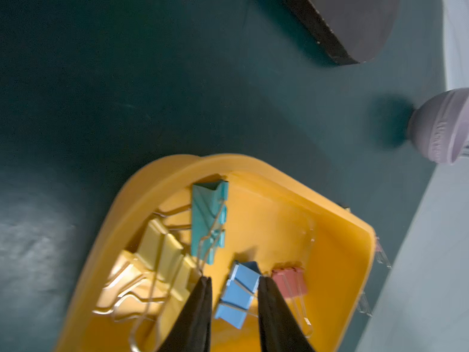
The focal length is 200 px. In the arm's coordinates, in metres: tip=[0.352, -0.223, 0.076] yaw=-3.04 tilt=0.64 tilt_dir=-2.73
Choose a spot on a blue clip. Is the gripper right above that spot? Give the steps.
Blue clip: pixel (208, 193)
Where the gripper would land: (188, 230)
Offset right in the picture ≈ 0.012 m
Offset up in the picture ≈ 0.027 m
Picture right, in the arm's axes = (cos(yaw), sin(yaw)) = (cos(-3.04), sin(-3.04)) = (-0.995, -0.101)
Picture up, in the arm's axes = (-sin(yaw), cos(yaw)) = (0.101, -0.995)
Move = offset right × picture right + offset up × picture up = 0.012 × (-0.995, -0.101) + 0.027 × (0.101, -0.995) = (-0.009, -0.028) m
Target = tip + move = (0.352, -0.223) + (-0.009, -0.028) = (0.343, -0.251) m
Distance to move = √((-0.009)² + (-0.028)²) = 0.029 m
Lined up (within 0.02 m)? 0.029 ≥ 0.02, so no
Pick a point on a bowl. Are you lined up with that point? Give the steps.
Bowl: pixel (440, 125)
Where the gripper would land: (188, 230)
Offset right in the picture ≈ 0.370 m
Offset up in the picture ≈ 0.057 m
Picture right, in the arm's axes = (cos(yaw), sin(yaw)) = (cos(-3.04), sin(-3.04)) = (-0.995, -0.101)
Picture up, in the arm's axes = (-sin(yaw), cos(yaw)) = (0.101, -0.995)
Move = offset right × picture right + offset up × picture up = 0.370 × (-0.995, -0.101) + 0.057 × (0.101, -0.995) = (-0.362, -0.094) m
Target = tip + move = (0.352, -0.223) + (-0.362, -0.094) = (-0.010, -0.317) m
Distance to move = √((-0.362)² + (-0.094)²) = 0.374 m
Lined up (within 0.02 m)? 0.374 ≥ 0.02, so no
